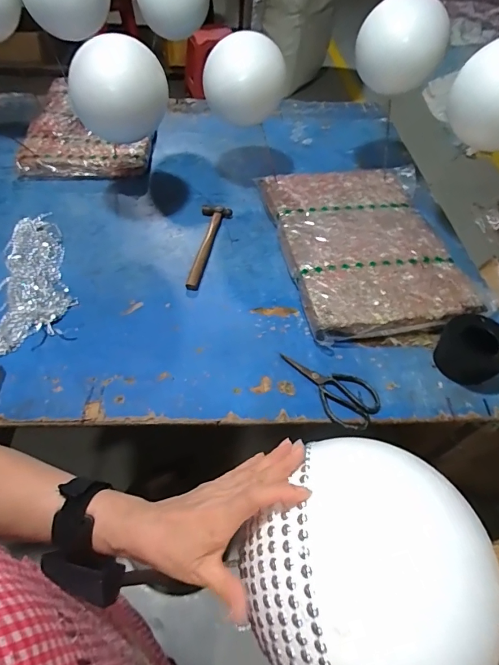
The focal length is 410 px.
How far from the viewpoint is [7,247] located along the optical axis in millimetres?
908

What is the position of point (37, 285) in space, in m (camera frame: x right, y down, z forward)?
(-0.458, -0.103, 0.840)

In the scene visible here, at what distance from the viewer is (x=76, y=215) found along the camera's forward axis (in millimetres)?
1055

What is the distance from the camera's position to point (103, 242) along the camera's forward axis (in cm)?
95.6

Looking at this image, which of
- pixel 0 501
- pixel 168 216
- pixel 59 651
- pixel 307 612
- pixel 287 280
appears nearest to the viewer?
pixel 59 651

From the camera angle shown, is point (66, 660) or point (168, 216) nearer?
point (66, 660)

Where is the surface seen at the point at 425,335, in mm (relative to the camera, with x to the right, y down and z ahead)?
(352, 3, 845)

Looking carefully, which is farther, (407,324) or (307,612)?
(407,324)

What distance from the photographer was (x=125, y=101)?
2.740ft

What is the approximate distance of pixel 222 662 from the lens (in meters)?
1.093

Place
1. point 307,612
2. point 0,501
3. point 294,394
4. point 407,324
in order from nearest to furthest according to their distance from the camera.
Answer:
point 307,612 → point 0,501 → point 294,394 → point 407,324

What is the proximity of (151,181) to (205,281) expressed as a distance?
421 millimetres

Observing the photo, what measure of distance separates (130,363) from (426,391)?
55.0 centimetres

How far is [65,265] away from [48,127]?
0.584 metres

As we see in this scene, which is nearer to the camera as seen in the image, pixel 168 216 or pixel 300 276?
pixel 300 276

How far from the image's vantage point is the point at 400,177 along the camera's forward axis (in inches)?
44.38

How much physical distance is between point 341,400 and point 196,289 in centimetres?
37.7

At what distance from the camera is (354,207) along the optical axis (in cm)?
101.5

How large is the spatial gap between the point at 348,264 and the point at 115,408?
1.807 ft

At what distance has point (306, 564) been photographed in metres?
0.286

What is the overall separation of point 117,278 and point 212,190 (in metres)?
0.428

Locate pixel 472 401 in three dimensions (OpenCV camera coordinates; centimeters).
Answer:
(39.6, 12.1, 76.1)

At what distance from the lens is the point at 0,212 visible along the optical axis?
3.507 feet
